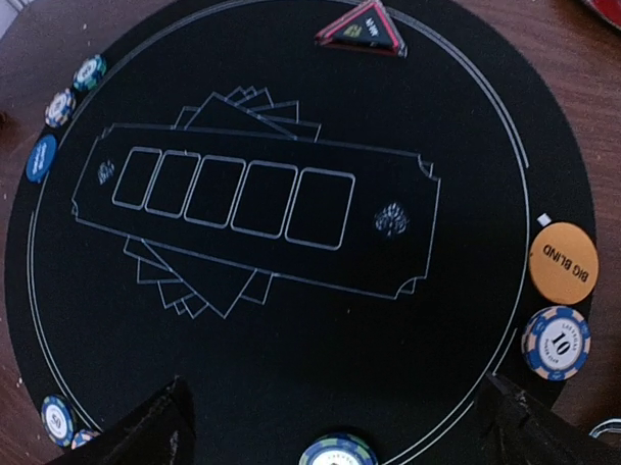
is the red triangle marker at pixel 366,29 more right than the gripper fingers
Yes
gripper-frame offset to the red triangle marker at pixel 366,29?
2.3 cm right, 12.3 cm up and 20.9 cm forward
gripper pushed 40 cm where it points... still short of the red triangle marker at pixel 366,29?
No
